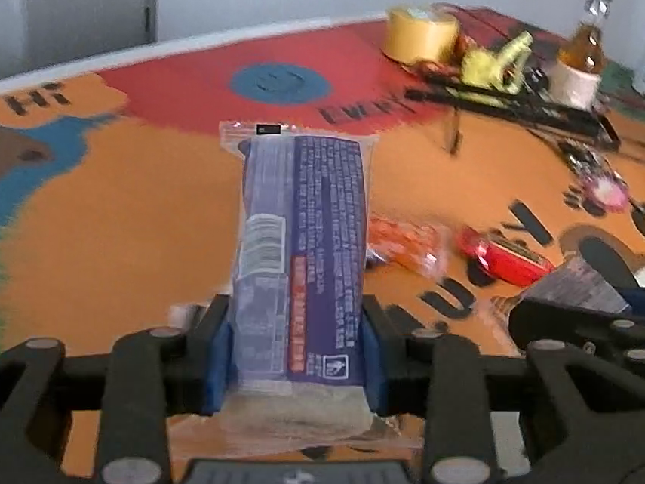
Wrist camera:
With fake shallow focus locked on the nearest part of the scene, which of the purple snack pack seen at column 300, row 263 or the small bottle seen at column 576, row 72 would look crisper?

The purple snack pack.

For someone standing in front of the camera and facing it, is the small bottle seen at column 576, row 72 to their right or left?

Left.

If the small bottle seen at column 576, row 72 were moved to the other side of the purple snack pack seen at column 300, row 263, which way would it travel in the picture, right or left?

Left.

Nudge the yellow tape roll seen at column 417, row 32 a little rightward in the picture: are the purple snack pack seen at column 300, row 263 and the yellow tape roll seen at column 417, row 32 then closer together or further apart?

Further apart.

When rendering a z-buffer whose values increase with distance from the camera, which has the smaller value, the purple snack pack seen at column 300, row 263 or the small bottle seen at column 576, row 72?

The purple snack pack.

With y growing downward, would a filter keeping objects whose y is smaller than the y of the purple snack pack seen at column 300, row 263 keep the small bottle seen at column 576, row 72?

Yes.

